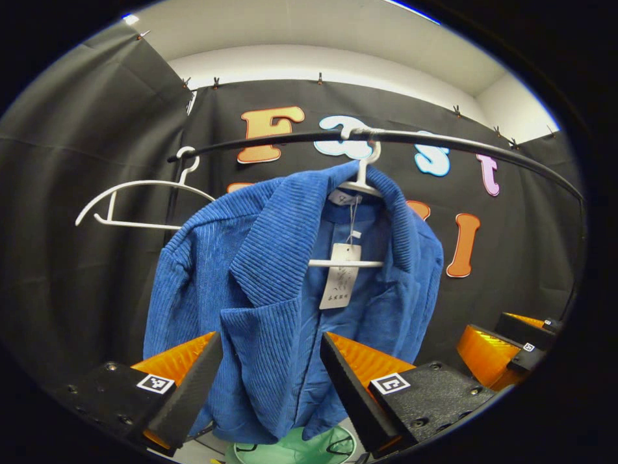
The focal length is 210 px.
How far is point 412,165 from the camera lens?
2.342ft

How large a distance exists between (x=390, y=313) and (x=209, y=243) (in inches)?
8.43

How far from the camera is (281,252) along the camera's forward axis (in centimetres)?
16.3

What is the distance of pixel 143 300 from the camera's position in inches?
22.77

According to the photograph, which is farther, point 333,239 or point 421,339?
point 421,339

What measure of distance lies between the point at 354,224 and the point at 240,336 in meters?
0.18

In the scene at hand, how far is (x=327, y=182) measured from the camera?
173 mm

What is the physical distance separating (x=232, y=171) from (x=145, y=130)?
0.45m

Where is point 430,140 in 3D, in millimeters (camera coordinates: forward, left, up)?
(195, -151, 121)

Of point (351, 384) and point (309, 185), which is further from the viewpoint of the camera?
point (309, 185)

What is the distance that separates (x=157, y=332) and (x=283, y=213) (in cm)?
17.9

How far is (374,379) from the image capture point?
75 mm

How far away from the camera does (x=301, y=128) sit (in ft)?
2.45

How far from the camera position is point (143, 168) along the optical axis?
1.888 feet

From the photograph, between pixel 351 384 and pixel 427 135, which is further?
pixel 427 135

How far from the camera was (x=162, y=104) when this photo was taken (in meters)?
0.59

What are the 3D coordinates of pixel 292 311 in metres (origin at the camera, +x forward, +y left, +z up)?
(0.153, 0.011, -0.071)
